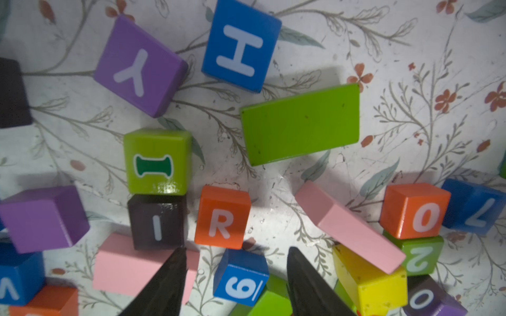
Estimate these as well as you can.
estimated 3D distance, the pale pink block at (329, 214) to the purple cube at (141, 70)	11.4 cm
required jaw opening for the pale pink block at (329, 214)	1.7 cm
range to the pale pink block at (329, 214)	9.2 cm
